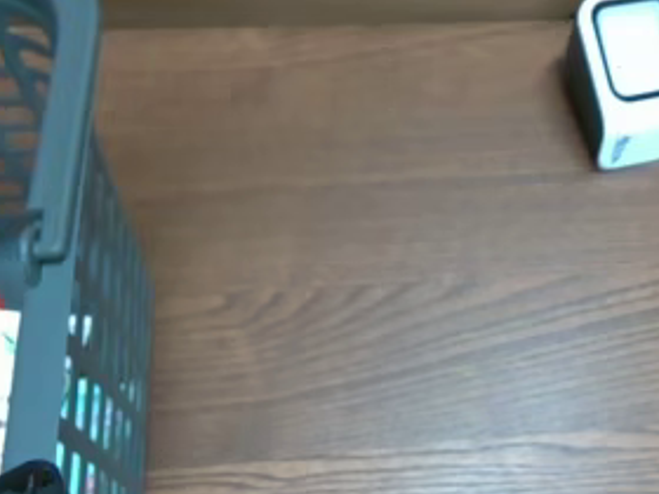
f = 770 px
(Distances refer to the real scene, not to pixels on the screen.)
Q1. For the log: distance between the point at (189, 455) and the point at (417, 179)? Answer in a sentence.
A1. The straight-line distance between the point at (189, 455) and the point at (417, 179) is 26.5 cm.

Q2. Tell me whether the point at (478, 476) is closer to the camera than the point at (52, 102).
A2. no

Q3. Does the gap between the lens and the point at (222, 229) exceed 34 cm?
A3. yes

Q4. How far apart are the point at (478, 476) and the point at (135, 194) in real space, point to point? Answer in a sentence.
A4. The distance separating the point at (478, 476) and the point at (135, 194) is roughly 33.5 cm.

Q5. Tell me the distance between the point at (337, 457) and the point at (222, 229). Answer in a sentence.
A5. Going straight from the point at (337, 457) to the point at (222, 229) covers 19.5 cm.

